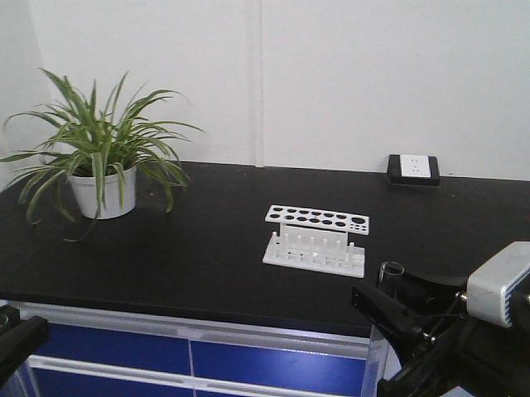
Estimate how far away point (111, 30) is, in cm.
133.4
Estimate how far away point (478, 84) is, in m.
1.224
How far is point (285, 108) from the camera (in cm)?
135.0
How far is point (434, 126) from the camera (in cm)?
130.4
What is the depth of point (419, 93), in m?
1.272
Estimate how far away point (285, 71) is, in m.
1.294
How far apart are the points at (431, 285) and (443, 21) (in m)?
1.087
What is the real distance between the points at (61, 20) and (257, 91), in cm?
69.4
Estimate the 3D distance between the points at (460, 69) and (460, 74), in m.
0.016
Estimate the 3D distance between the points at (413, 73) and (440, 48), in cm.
9.7
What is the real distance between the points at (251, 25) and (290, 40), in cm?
13.0
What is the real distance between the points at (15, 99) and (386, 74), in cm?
112.6
